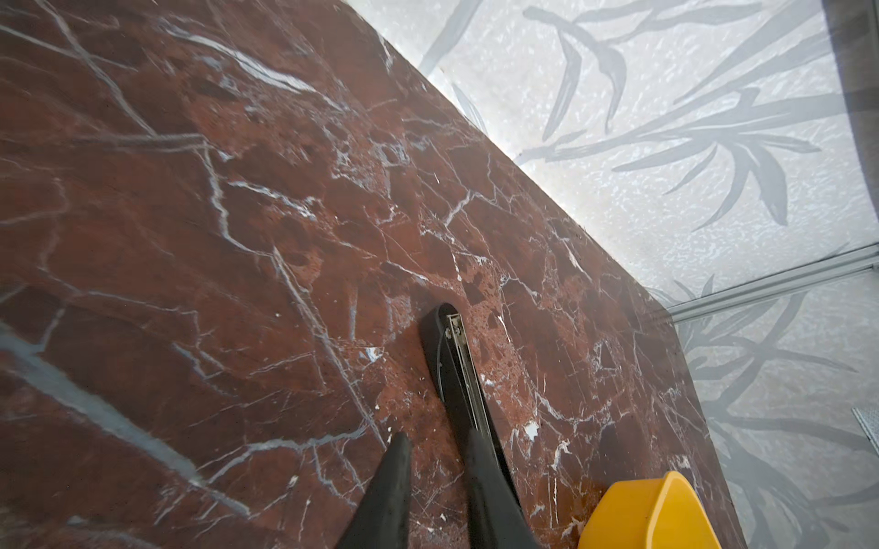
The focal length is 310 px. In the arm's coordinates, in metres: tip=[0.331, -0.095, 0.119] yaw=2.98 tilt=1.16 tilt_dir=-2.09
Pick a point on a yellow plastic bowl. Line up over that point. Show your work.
Yellow plastic bowl: pixel (648, 513)
Spot straight below the gripper: (307, 466)
Error right in the image ≈ 0.254 m
Error up in the image ≈ -0.028 m
Image right, in the arm's axes = (cos(yaw), sin(yaw)) = (cos(2.98), sin(2.98)) = (-0.987, 0.161)
Image up, in the arm's axes = (-sin(yaw), cos(yaw)) = (-0.161, -0.987)
Move = error right × image right + error up × image up = 0.254 × (-0.987, 0.161) + (-0.028) × (-0.161, -0.987) = (-0.246, 0.069) m
Target = tip + move = (0.331, -0.095) + (-0.246, 0.069) = (0.085, -0.026) m
Distance to move = √((-0.246)² + 0.069²) = 0.255 m
Lined up already (within 0.02 m)? 0.255 ≥ 0.02, so no
